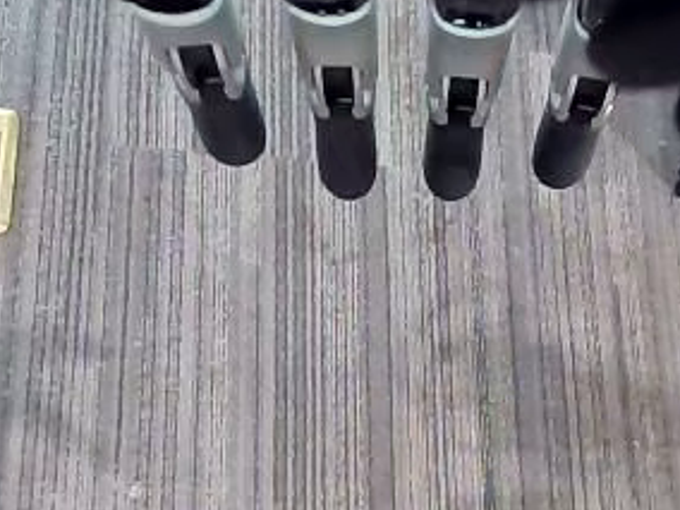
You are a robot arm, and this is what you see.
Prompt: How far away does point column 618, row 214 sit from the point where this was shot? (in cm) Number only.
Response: 68.3

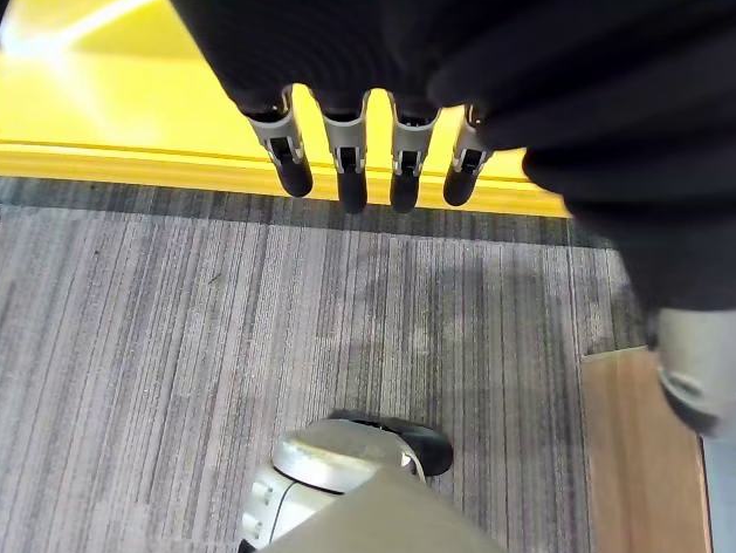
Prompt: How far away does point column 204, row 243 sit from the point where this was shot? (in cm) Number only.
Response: 60.8

